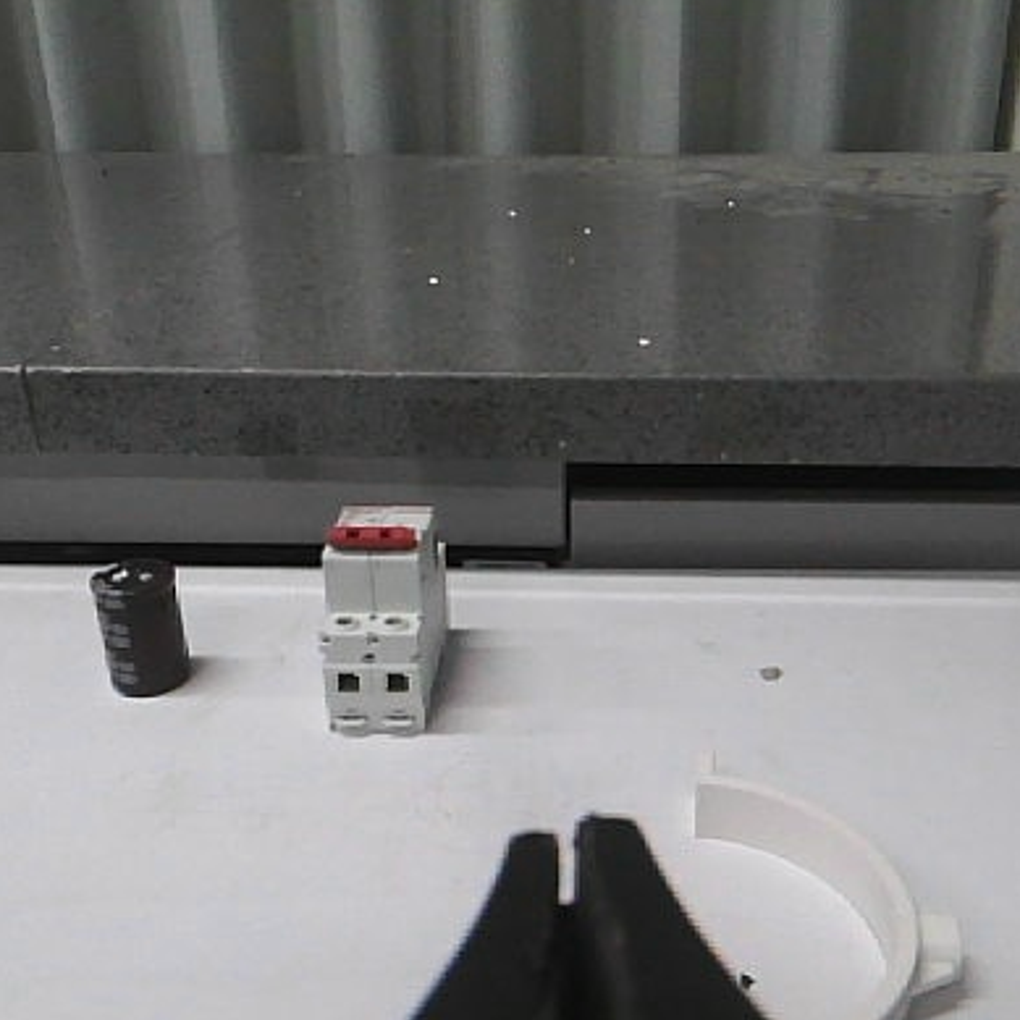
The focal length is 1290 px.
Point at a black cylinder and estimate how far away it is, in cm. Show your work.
Location: (140, 617)
Opposite edges: (128, 560), (157, 693)
Apparent size = √((157 − 128)² + (693 − 560)²) = 136 px
Actual size ≈ 5.2 cm
Depth = focal length × actual size ÷ apparent size = 1290 × 5.2 ÷ 136 = 49.3 cm
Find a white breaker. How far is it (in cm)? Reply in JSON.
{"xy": [384, 557], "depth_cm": 46.2}
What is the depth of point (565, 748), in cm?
46.6
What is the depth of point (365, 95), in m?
1.02
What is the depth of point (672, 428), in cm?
54.8
